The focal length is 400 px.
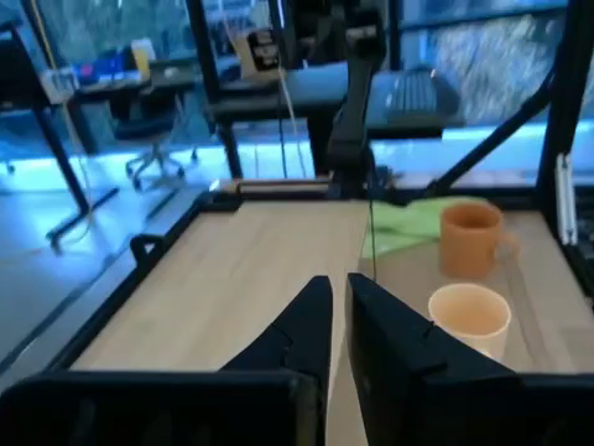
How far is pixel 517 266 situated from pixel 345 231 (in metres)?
0.319

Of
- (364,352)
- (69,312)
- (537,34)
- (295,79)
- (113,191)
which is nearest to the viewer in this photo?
(364,352)

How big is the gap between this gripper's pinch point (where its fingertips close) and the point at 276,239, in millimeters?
413

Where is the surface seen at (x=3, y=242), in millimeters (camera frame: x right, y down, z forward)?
(-2281, 149, 3044)

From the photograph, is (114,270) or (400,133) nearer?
(400,133)

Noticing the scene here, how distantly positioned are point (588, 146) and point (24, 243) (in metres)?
4.300

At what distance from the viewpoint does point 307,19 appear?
556 mm

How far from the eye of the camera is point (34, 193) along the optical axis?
3.853 metres

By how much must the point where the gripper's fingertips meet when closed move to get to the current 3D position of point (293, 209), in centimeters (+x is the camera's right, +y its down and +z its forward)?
(-1.4, -3.9, 48.0)

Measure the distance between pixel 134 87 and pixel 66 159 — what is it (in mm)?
1291

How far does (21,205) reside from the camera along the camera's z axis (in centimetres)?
364.4

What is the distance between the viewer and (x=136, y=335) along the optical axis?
0.613 m

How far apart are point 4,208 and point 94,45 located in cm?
171.5

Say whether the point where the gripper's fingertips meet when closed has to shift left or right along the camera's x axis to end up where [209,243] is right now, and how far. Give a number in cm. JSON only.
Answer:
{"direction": "left", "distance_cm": 18.9}

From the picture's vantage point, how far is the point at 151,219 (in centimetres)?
307.0

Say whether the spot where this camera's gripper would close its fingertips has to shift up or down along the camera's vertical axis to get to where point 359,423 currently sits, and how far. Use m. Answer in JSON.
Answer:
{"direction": "down", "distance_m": 0.203}

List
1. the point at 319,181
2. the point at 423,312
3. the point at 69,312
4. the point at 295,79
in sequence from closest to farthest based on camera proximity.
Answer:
1. the point at 423,312
2. the point at 319,181
3. the point at 295,79
4. the point at 69,312

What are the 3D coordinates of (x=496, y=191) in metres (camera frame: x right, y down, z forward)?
(0.407, -0.064, 0.820)

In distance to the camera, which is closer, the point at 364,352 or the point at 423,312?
the point at 364,352

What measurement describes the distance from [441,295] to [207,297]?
27.4 centimetres

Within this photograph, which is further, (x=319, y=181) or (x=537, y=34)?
(x=537, y=34)

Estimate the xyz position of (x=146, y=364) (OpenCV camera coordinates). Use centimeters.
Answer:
(-21.3, 20.0, 55.9)

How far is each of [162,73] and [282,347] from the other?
7.443ft

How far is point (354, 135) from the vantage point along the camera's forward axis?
2.540 ft

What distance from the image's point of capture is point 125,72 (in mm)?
2585

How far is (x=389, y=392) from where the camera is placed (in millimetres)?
64

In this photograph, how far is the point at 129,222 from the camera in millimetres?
3086
